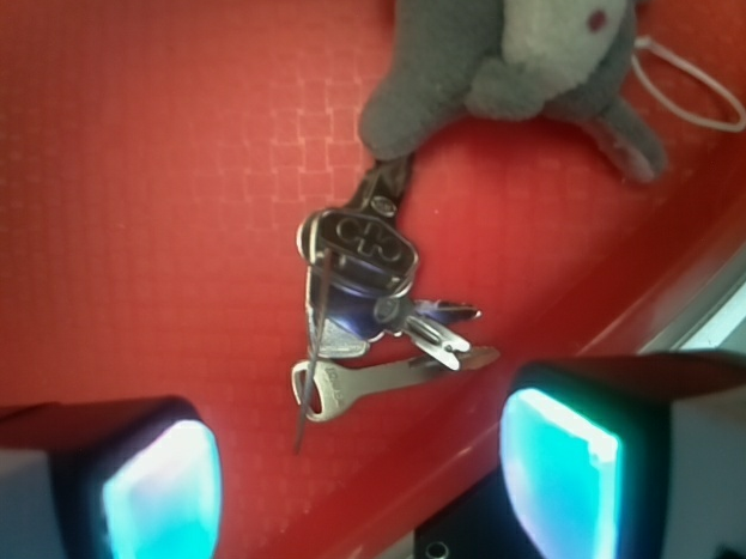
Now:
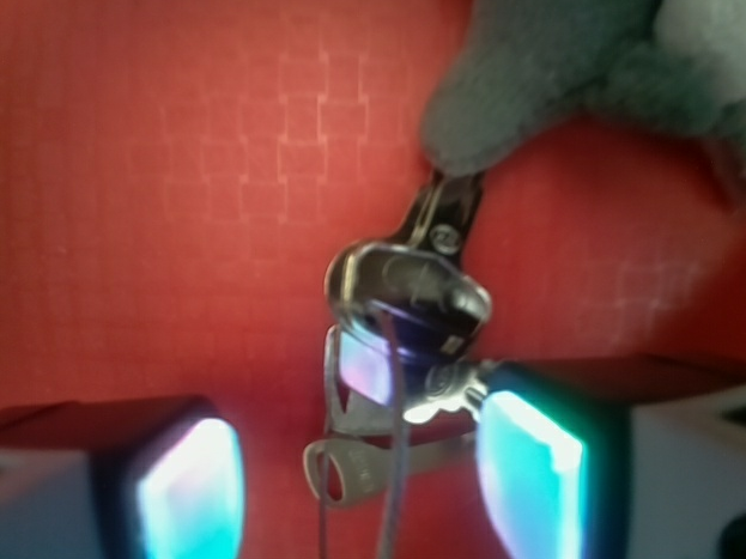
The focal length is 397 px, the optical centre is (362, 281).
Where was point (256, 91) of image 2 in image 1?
[255, 109]
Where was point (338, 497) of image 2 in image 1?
[318, 411]
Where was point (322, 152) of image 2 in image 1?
[301, 150]
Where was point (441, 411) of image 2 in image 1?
[386, 334]
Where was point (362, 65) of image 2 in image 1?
[327, 86]
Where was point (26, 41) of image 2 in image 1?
[92, 76]
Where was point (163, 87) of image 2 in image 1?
[191, 109]
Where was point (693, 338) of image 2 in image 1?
[598, 283]
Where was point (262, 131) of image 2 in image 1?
[259, 136]
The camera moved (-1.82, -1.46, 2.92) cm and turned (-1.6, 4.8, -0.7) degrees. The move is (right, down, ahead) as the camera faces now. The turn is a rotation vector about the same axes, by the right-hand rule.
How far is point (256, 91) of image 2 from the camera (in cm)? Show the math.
Same point in image 1: (255, 109)
Lens distortion: small
Without the rotation = (255, 109) rotated by (1.6, -4.8, 0.7) degrees = (219, 89)
Parallax in x = 219 − 256 = -37 px
Pixels from centre = 219 − 362 = -143 px
Depth = (focal length × move right − pixels from centre × move ahead) / parallax = (397 × (-1.82) − (-143) × 2.92) / (-37) = (-722.54 − (-417.56)) / (-37) = -304.98 / (-37) = 8.2 cm
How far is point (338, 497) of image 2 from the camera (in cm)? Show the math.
Same point in image 1: (318, 411)
Lens distortion: small
Without the rotation = (318, 411) rotated by (1.6, -4.8, 0.7) degrees = (283, 400)
Parallax in y = 400 − 497 = -97 px
Pixels from centre = 400 − 281 = 119 px
Depth = (focal length × move down − pixels from centre × move ahead) / parallax = (397 × (-1.46) − 119 × 2.92) / (-97) = (-579.62 − 347.48) / (-97) = -927.1 / (-97) = 9.6 cm
